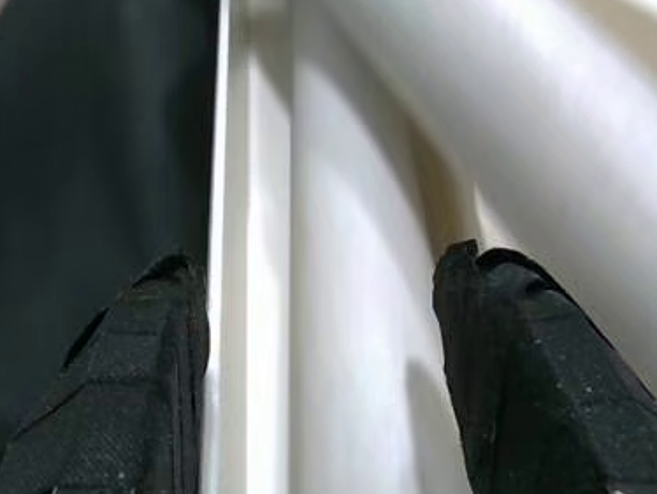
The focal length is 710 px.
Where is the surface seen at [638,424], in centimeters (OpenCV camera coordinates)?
(2.8, 1.6, 7.0)

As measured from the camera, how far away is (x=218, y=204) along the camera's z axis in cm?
14.2

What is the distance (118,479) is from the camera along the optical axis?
62 millimetres

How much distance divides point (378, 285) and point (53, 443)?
74 mm

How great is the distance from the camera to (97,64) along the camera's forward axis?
202mm

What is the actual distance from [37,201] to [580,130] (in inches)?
5.11

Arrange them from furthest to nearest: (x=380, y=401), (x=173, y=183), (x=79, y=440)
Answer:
(x=173, y=183) > (x=380, y=401) > (x=79, y=440)

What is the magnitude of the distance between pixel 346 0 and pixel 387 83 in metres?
0.02

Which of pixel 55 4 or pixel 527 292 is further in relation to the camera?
pixel 55 4

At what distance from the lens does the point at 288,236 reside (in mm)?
145

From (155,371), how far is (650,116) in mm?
85

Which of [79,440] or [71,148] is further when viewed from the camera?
[71,148]

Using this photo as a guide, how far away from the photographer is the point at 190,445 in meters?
0.09

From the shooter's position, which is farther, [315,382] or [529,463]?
[315,382]

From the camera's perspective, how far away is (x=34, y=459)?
6.4 centimetres

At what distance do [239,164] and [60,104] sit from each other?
0.07 metres

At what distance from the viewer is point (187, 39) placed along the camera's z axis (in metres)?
0.20

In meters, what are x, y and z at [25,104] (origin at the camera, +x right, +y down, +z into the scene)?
(-0.087, -0.041, 0.196)

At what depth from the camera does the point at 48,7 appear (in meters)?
0.22

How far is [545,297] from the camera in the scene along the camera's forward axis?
0.09 m

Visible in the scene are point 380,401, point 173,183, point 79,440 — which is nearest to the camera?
point 79,440

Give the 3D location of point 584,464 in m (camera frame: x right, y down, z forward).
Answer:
(0.022, 0.019, 0.067)
